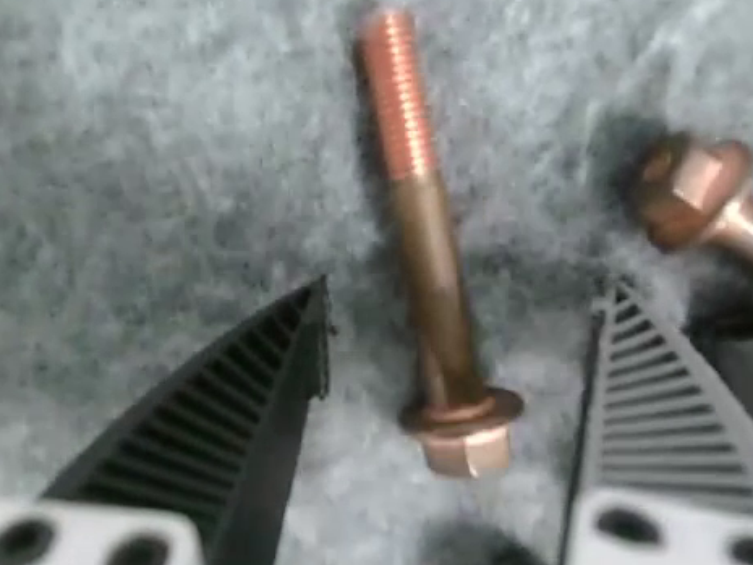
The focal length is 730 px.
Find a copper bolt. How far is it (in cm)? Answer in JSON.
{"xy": [421, 246], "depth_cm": 11.6}
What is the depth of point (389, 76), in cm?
11.6
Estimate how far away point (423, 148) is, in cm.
11.6
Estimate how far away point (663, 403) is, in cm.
9.1
